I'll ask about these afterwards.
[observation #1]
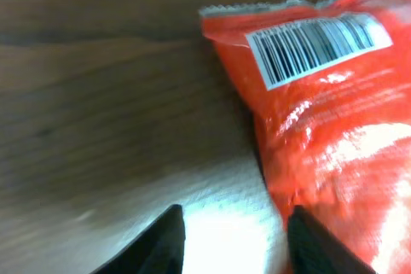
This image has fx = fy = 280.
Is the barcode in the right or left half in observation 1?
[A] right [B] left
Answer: A
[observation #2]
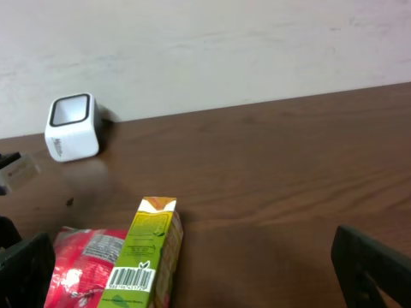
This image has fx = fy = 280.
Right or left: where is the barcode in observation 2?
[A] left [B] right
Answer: A
